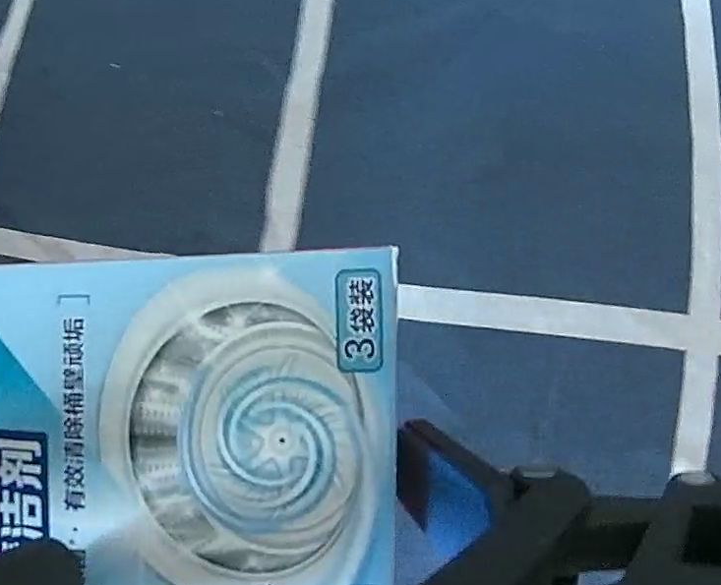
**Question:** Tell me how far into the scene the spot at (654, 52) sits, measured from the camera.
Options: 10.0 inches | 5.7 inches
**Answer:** 10.0 inches

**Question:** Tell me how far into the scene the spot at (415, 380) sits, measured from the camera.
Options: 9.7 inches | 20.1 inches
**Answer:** 9.7 inches

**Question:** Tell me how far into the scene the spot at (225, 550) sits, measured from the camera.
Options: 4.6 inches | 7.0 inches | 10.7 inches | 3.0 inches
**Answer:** 4.6 inches

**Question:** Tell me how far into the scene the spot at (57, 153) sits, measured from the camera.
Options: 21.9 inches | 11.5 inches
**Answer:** 11.5 inches

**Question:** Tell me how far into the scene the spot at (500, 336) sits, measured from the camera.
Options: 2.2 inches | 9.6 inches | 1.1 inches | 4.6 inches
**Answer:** 9.6 inches

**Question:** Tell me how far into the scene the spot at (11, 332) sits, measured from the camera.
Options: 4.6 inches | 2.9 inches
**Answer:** 4.6 inches

